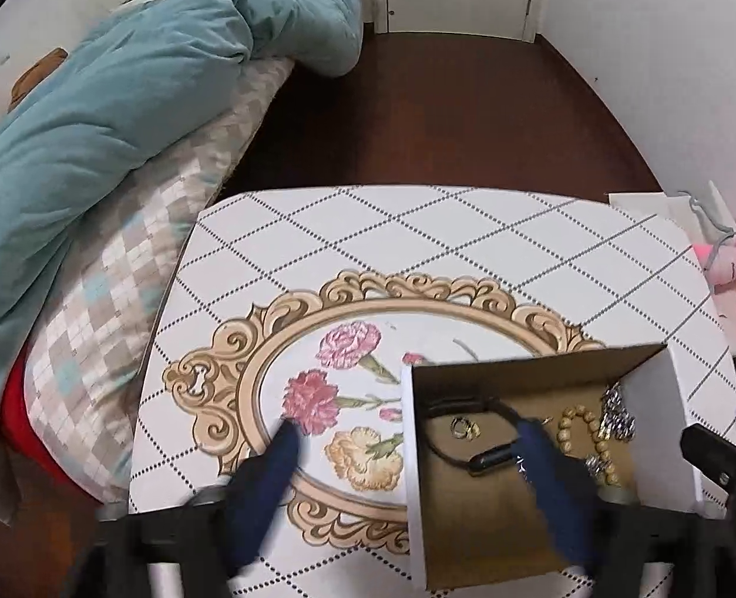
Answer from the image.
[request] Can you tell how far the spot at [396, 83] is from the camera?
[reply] The z-distance from the camera to the spot at [396, 83] is 1.296 m.
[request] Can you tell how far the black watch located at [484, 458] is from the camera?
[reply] The z-distance from the camera to the black watch located at [484, 458] is 0.186 m.
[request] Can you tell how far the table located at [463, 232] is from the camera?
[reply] The z-distance from the camera to the table located at [463, 232] is 0.313 m.
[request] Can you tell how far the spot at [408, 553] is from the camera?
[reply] The z-distance from the camera to the spot at [408, 553] is 0.191 m.
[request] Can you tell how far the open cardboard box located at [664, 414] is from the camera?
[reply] The z-distance from the camera to the open cardboard box located at [664, 414] is 0.169 m.
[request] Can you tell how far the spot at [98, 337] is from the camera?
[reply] The z-distance from the camera to the spot at [98, 337] is 0.273 m.
